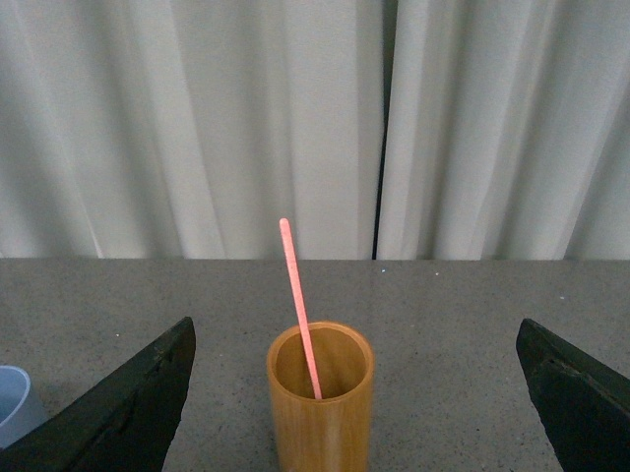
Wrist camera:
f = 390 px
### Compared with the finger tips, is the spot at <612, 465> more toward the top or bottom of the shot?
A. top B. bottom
B

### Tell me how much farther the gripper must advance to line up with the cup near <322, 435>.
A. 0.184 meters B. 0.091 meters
B

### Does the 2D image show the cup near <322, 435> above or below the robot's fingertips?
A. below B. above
A

